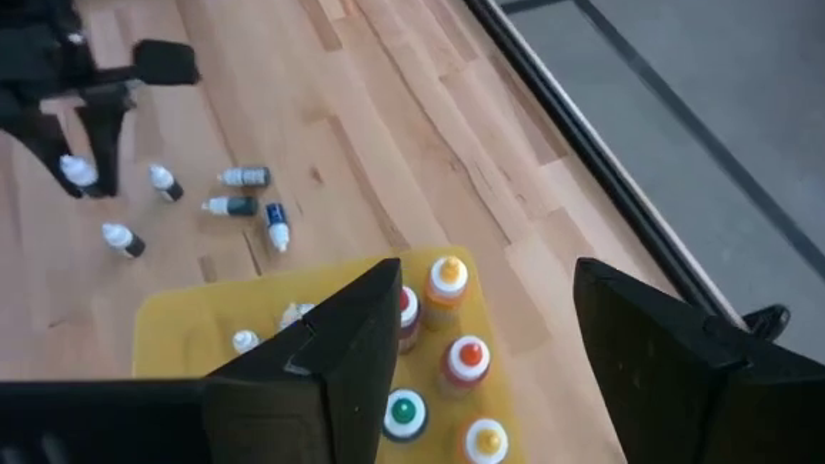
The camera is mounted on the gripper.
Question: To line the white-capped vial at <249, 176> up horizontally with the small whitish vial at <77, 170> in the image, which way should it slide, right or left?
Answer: Left.

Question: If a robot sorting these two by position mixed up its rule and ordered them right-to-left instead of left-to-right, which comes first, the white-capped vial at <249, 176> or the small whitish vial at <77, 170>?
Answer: The white-capped vial.

